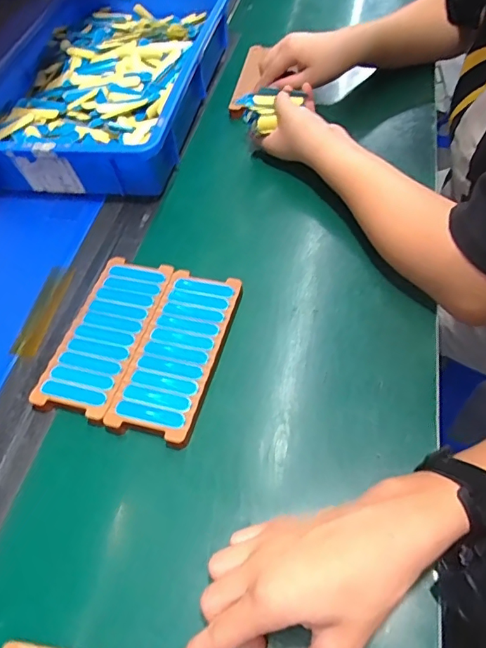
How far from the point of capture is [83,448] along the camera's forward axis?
16.29 inches

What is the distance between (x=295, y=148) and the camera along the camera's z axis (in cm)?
55.5

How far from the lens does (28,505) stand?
0.389m

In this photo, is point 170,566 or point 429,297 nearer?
point 170,566

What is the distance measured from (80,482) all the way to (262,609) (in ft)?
0.610

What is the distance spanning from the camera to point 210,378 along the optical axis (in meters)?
0.432

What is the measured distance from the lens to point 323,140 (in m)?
0.540

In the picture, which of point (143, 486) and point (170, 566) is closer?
point (170, 566)

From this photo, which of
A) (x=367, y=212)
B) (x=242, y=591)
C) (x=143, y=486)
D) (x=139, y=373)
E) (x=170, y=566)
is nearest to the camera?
(x=242, y=591)

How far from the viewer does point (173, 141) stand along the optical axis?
578mm

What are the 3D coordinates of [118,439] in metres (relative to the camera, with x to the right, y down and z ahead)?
(-0.105, 0.097, 0.416)

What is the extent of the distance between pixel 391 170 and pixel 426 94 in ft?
1.019

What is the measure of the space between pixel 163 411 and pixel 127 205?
284 millimetres

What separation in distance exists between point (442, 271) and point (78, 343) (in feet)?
1.108

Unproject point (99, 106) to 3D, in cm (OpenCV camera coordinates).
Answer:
(-18.2, -27.6, 62.2)

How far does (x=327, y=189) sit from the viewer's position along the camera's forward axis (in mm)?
546

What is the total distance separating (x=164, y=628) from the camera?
12.97 inches

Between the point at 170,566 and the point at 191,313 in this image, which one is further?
the point at 191,313

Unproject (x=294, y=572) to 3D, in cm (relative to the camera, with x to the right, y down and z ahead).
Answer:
(3.0, 14.5, 28.7)

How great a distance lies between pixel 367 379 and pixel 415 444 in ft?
0.220

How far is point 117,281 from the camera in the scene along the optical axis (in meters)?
0.498

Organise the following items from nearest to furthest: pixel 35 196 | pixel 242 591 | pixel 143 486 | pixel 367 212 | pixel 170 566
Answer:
pixel 242 591 → pixel 170 566 → pixel 143 486 → pixel 367 212 → pixel 35 196

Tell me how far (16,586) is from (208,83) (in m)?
0.644
